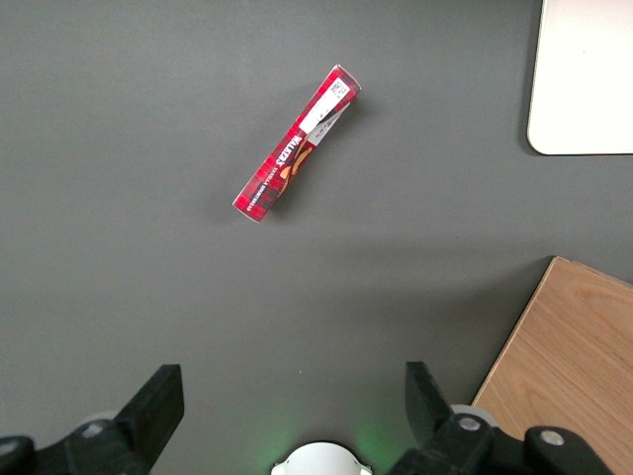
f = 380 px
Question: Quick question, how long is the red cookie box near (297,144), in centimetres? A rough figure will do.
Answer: 21 centimetres.

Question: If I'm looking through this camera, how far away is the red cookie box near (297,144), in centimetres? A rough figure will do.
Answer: 46 centimetres.

